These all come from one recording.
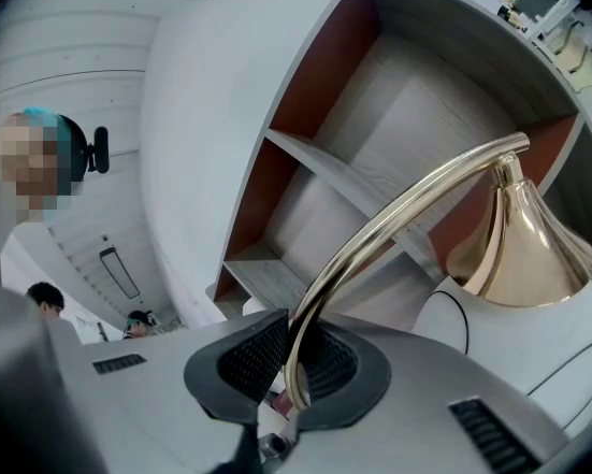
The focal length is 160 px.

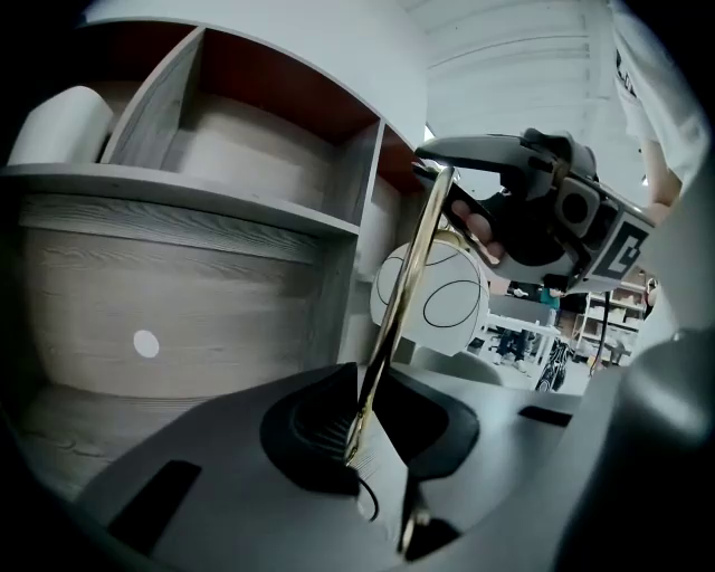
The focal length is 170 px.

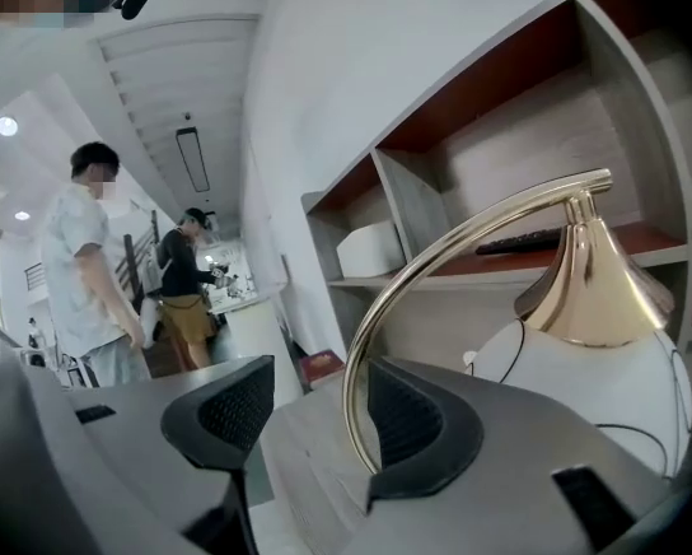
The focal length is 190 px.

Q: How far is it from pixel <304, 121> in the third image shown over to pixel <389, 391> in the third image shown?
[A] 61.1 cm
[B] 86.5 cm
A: B
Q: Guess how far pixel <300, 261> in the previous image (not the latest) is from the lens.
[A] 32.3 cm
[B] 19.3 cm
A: A
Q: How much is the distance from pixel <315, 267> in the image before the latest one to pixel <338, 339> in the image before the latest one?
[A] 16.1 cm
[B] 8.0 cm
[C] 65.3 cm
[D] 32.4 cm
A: A
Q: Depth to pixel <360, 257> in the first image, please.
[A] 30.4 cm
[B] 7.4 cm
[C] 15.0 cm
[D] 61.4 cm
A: B
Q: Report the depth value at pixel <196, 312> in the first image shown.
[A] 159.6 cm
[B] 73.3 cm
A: A
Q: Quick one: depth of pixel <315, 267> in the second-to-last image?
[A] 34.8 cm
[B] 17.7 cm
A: A
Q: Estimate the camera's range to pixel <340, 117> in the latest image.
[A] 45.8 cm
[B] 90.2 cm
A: A
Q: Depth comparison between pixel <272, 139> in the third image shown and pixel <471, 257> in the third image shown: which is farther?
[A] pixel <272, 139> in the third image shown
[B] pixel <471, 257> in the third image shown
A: A
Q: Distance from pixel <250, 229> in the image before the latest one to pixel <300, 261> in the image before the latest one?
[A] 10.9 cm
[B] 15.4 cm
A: A
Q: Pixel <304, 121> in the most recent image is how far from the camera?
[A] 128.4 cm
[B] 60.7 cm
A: B
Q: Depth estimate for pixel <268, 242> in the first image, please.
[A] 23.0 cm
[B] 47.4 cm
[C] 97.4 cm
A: B
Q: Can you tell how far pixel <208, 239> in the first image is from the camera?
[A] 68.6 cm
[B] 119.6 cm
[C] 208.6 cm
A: A
